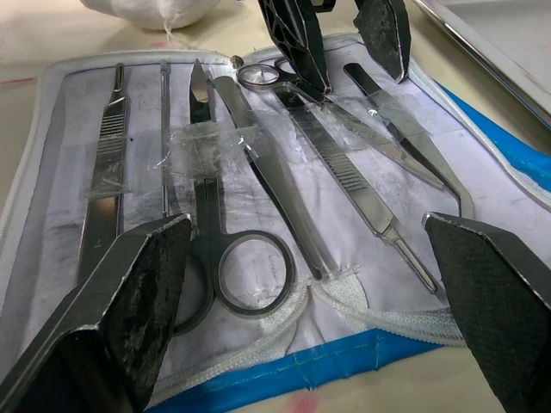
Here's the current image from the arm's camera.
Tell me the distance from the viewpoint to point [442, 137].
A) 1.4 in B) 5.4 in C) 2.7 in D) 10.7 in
B
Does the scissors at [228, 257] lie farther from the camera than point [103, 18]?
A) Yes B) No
B
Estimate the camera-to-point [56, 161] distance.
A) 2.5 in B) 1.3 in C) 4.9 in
C
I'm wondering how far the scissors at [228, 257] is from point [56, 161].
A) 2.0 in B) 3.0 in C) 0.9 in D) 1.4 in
B
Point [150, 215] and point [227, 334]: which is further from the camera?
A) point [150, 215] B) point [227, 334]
A
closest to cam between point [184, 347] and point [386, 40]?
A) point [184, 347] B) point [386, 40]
A
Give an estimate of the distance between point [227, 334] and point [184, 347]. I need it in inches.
0.4 in
